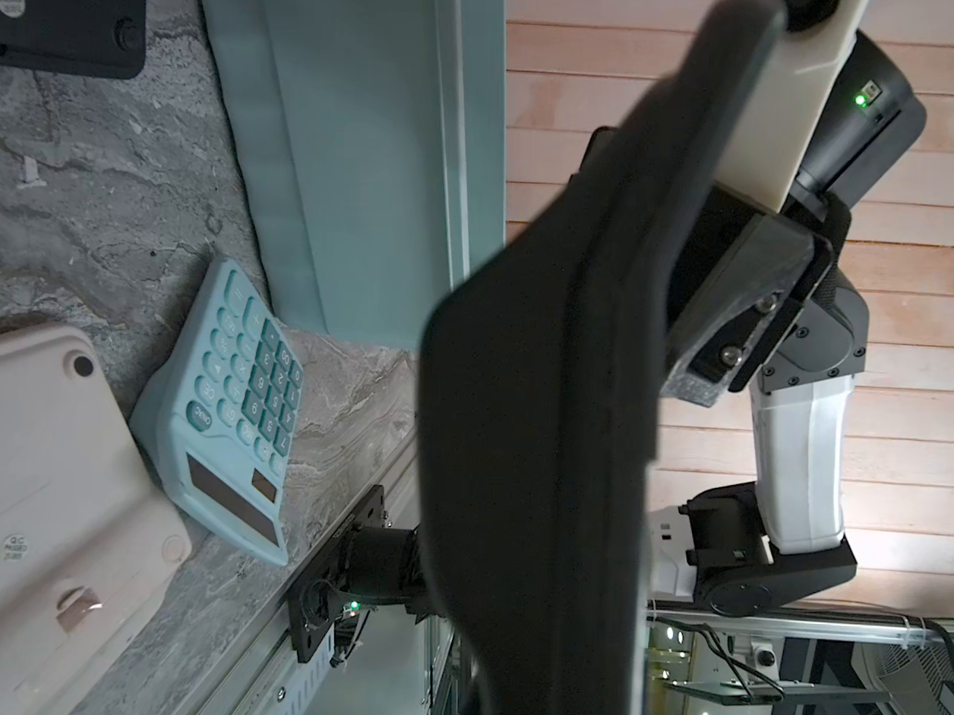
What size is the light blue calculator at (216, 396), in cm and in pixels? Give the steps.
True span ≈ 13.7 cm
Opposite edges: (205, 525), (229, 259)
Span in the image = √((229 - 205)² + (525 - 259)²) = 267 px
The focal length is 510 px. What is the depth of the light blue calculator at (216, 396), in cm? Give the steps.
Depth = focal length · true span / span in the image = 510 · 13.7 / 267 = 26.2 cm
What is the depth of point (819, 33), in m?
0.138
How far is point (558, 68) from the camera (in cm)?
69.1
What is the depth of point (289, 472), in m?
0.387
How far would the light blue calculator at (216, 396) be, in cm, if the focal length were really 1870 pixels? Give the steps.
Depth = focal length · true span / span in the image = 1870 · 13.7 / 267 = 96.0 cm
